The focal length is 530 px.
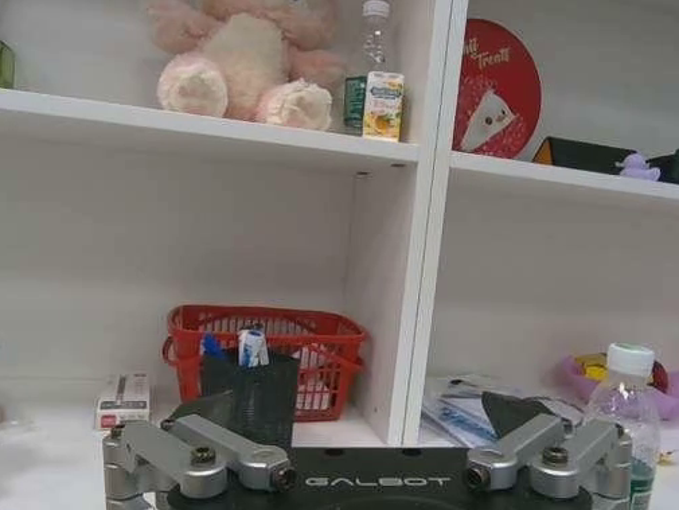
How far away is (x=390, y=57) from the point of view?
0.651 m

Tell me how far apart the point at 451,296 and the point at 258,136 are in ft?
1.528

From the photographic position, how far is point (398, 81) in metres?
0.597

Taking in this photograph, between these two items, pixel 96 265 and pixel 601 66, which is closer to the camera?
pixel 96 265

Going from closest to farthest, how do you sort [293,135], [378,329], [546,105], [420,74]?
[293,135]
[420,74]
[378,329]
[546,105]

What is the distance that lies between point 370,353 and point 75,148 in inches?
18.81

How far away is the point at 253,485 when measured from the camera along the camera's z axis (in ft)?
0.383

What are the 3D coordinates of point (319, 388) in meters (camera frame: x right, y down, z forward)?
(-0.025, 0.167, 0.651)

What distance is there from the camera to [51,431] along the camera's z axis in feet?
1.825

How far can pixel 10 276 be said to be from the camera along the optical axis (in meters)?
0.697

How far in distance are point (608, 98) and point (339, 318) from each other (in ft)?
1.977

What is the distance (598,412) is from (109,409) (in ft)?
1.623

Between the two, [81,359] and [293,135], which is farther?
[81,359]

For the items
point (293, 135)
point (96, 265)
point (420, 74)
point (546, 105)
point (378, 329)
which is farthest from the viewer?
point (546, 105)

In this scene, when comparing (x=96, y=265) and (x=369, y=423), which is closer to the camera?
(x=369, y=423)

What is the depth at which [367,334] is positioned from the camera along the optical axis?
697 mm

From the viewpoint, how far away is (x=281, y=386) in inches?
20.00

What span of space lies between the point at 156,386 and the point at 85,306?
0.150 metres

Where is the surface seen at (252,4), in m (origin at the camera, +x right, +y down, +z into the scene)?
(-0.108, -0.308, 0.658)

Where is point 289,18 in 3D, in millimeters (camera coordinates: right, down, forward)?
(-63, -297, 673)

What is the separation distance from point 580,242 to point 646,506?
1.972 ft

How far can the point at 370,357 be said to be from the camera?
0.679m

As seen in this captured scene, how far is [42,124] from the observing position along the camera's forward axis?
0.551 metres
